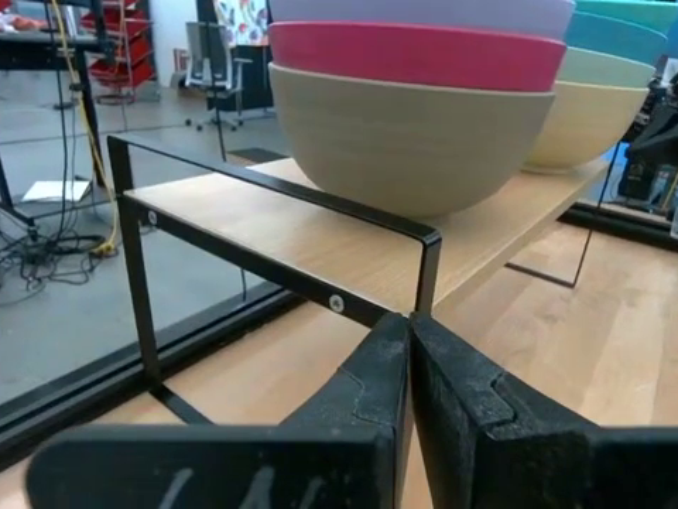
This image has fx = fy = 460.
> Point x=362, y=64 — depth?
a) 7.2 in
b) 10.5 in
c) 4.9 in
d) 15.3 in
a) 7.2 in
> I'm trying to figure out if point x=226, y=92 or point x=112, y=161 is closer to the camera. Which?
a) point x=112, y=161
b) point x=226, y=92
a) point x=112, y=161
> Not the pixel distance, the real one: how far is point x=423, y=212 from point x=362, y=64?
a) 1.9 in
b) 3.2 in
b) 3.2 in
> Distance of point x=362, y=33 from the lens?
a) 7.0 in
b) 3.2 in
a) 7.0 in
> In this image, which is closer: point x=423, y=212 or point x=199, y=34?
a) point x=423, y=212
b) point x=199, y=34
a) point x=423, y=212
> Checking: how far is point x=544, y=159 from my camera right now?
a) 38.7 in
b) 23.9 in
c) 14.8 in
c) 14.8 in
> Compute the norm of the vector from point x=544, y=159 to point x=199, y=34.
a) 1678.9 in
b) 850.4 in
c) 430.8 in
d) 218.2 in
d) 218.2 in
